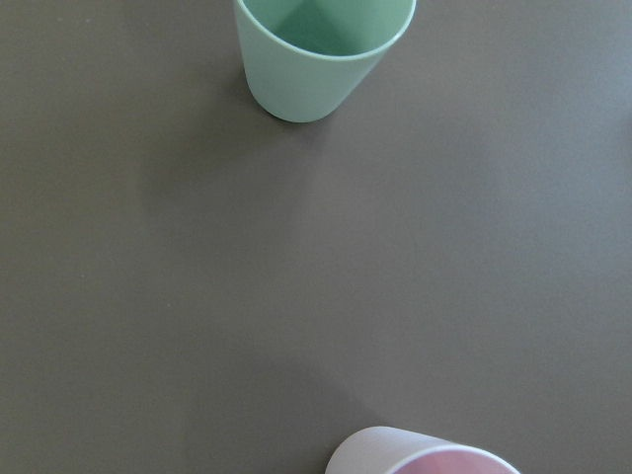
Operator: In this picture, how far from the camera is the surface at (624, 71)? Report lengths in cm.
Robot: 31 cm
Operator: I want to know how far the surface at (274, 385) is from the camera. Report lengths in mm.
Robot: 231 mm
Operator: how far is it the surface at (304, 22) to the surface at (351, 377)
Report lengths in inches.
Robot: 8 in
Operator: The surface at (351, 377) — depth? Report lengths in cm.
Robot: 24 cm
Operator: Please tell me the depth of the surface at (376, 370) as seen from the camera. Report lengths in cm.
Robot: 24 cm
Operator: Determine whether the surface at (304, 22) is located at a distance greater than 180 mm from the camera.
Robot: Yes
